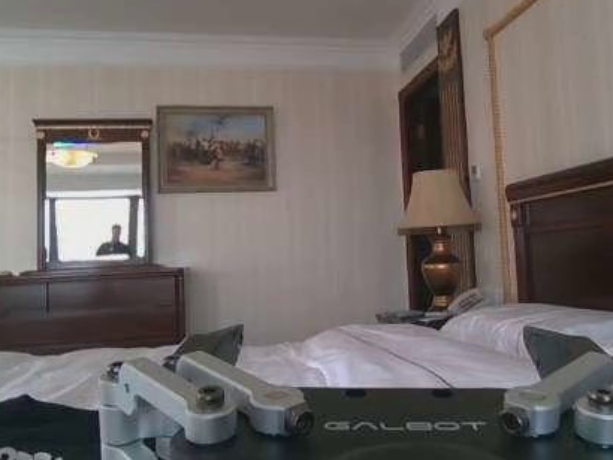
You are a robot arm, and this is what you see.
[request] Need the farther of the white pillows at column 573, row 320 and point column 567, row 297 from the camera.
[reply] point column 567, row 297
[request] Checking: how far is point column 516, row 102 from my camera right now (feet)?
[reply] 8.3 ft
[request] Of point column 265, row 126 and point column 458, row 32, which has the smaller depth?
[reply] point column 458, row 32
